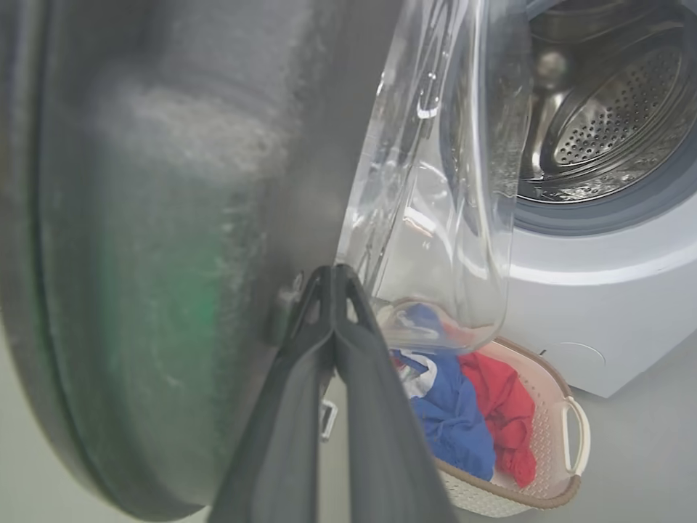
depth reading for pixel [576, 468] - 18 inches
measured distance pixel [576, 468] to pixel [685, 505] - 14 inches
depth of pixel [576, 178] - 20 inches
